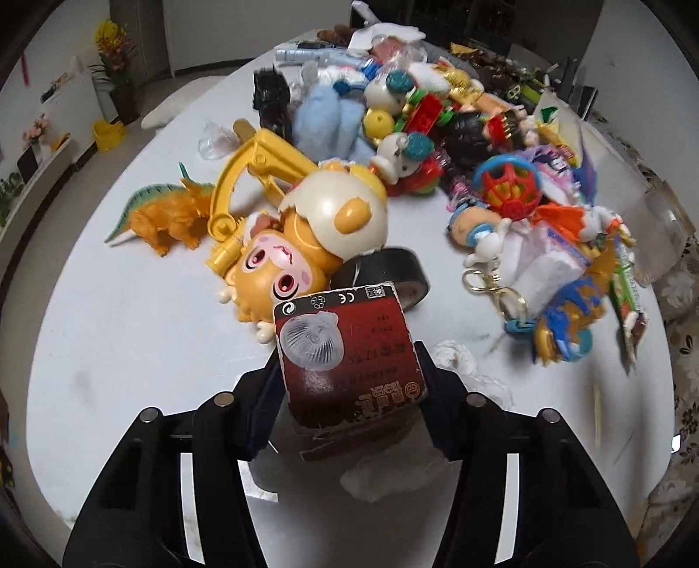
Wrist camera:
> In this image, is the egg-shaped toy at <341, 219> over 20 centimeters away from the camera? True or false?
false
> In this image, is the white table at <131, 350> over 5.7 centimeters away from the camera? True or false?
true
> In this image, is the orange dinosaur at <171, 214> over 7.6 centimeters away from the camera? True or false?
true
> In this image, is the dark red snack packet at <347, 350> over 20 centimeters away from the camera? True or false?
false
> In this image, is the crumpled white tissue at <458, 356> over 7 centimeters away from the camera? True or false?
true
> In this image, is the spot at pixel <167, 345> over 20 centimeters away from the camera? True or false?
false
